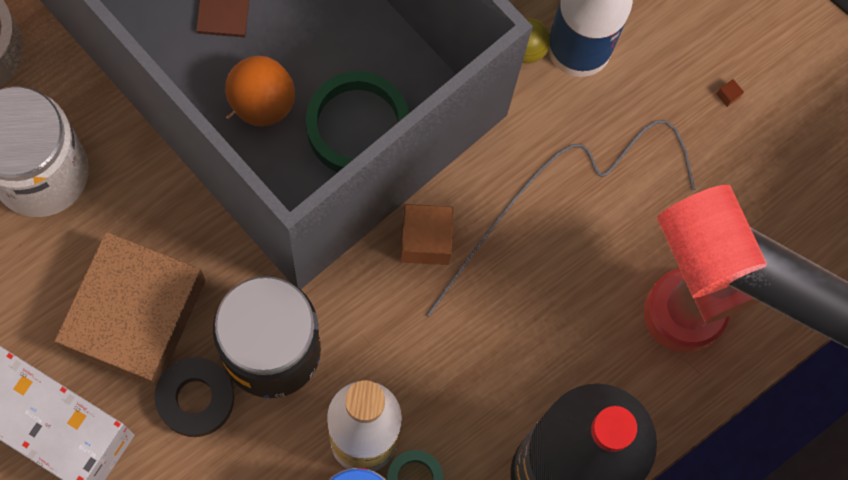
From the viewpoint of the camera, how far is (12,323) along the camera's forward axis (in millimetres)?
1396

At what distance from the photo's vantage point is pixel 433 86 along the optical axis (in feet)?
4.816

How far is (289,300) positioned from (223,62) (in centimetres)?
29.2

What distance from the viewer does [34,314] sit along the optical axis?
139.9 centimetres

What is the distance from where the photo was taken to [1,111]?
1320 millimetres

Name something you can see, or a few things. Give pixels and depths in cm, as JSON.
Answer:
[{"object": "bottle", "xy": [589, 438], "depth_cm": 110.4}]

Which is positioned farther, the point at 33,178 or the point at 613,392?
the point at 33,178

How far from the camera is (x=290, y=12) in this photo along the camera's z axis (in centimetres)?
148.1

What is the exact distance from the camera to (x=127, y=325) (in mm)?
1354

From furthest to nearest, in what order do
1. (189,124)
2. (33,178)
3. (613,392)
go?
1. (33,178)
2. (189,124)
3. (613,392)

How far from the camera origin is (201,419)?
1.363m

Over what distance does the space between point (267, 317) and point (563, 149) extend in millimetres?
348

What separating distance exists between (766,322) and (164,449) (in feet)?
1.839

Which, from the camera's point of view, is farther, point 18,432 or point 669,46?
point 669,46

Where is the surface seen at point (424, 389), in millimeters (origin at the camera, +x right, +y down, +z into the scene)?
(0, 135, 1397)

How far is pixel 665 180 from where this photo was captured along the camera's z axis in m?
1.457

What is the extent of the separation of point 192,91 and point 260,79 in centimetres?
9.5

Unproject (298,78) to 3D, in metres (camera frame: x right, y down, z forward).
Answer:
(-0.119, -0.153, 1.464)
